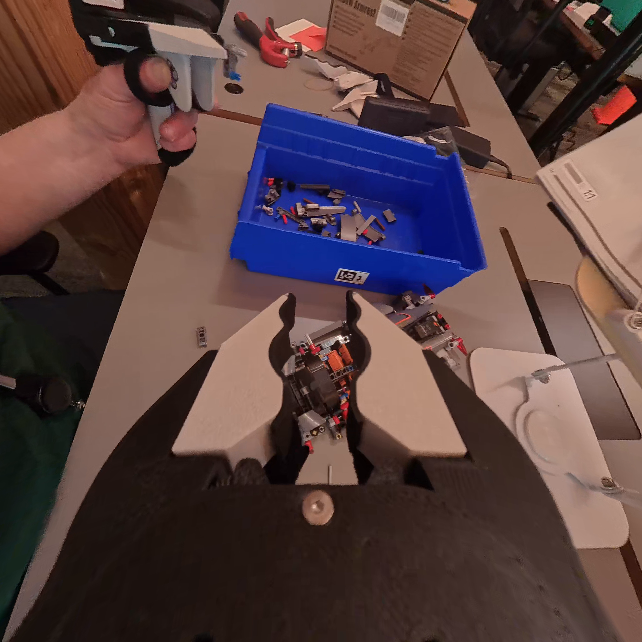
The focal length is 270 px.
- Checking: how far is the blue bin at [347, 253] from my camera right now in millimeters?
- 303 mm
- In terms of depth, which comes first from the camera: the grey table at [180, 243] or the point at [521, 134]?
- the grey table at [180, 243]
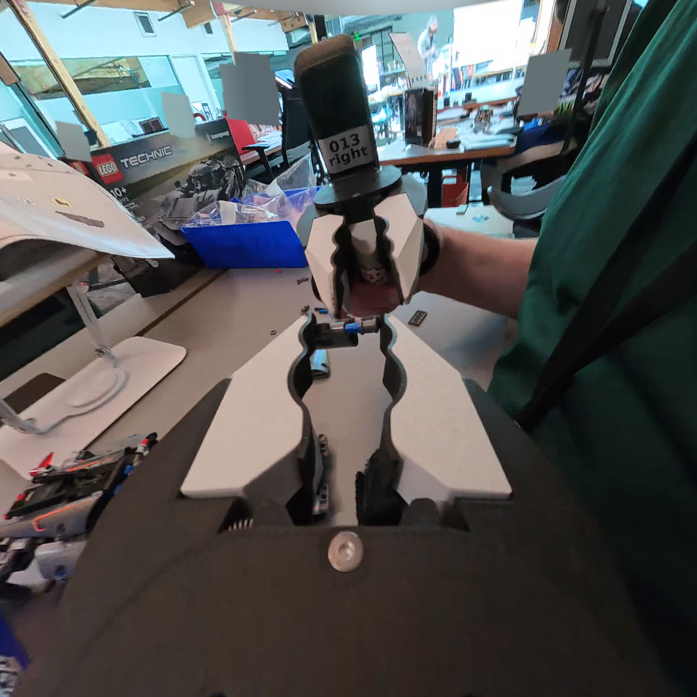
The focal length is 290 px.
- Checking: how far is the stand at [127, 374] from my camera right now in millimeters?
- 443 mm
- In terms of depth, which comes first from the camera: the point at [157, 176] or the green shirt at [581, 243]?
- the green shirt at [581, 243]
